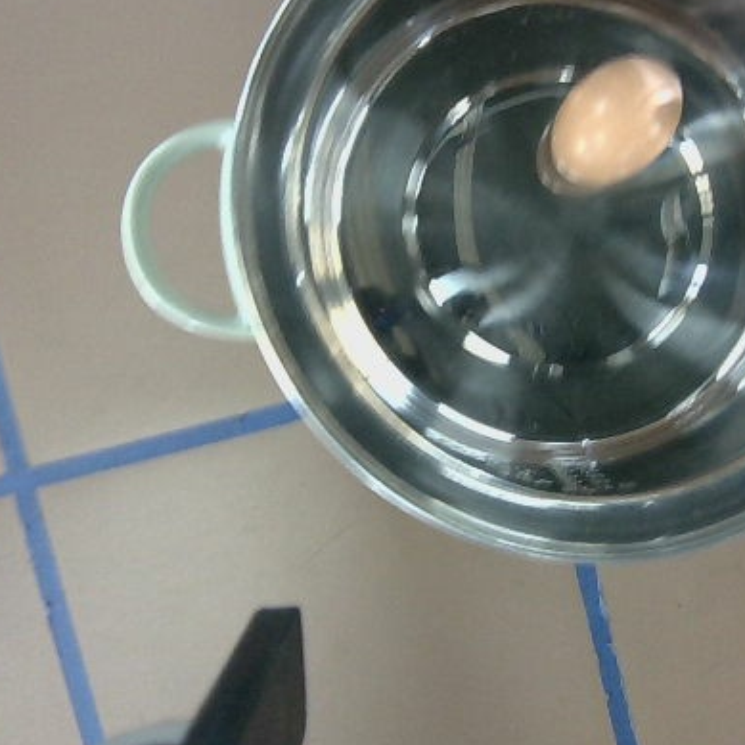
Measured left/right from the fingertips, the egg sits 31 mm right.
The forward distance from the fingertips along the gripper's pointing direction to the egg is 174 mm.
